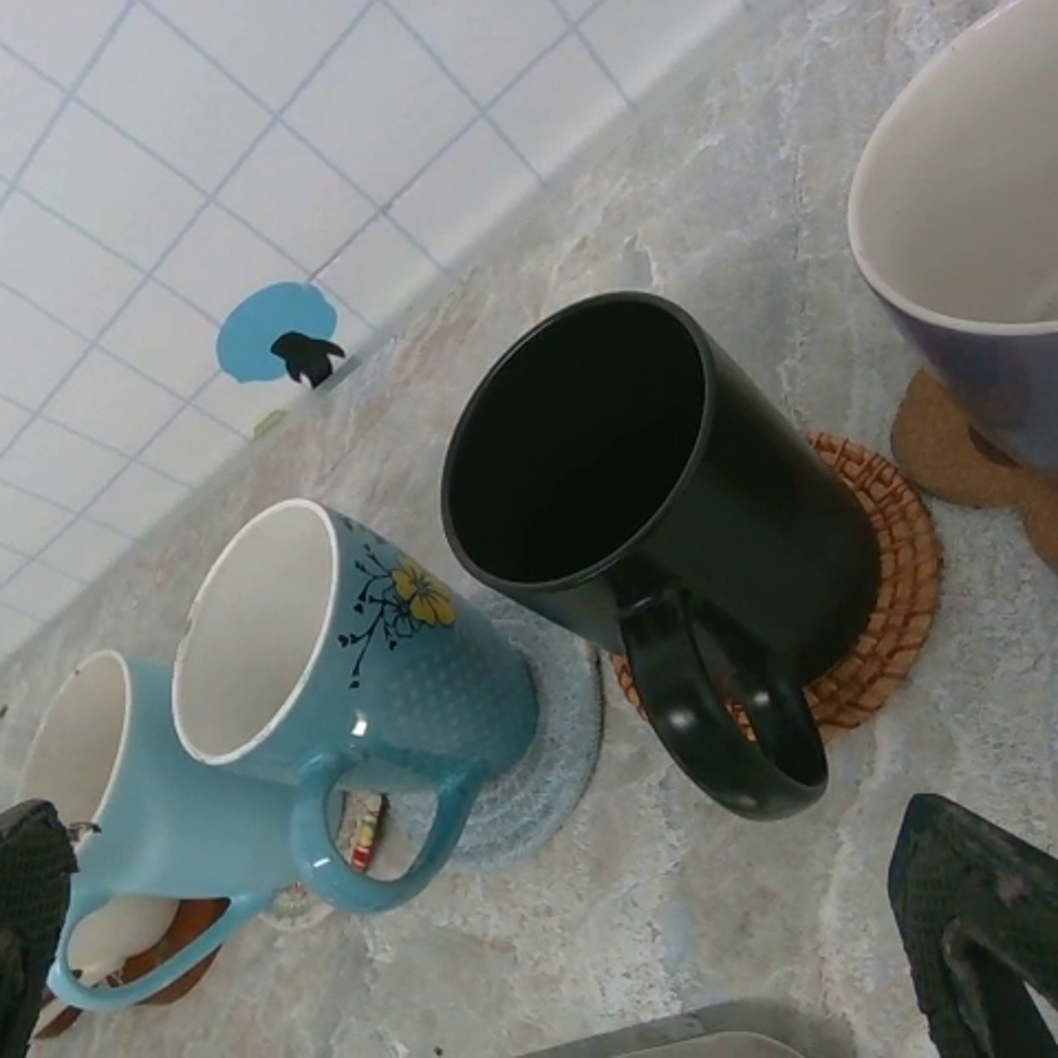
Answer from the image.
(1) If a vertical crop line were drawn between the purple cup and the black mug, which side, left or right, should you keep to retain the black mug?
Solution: Left
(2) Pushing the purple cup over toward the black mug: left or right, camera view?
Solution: Left
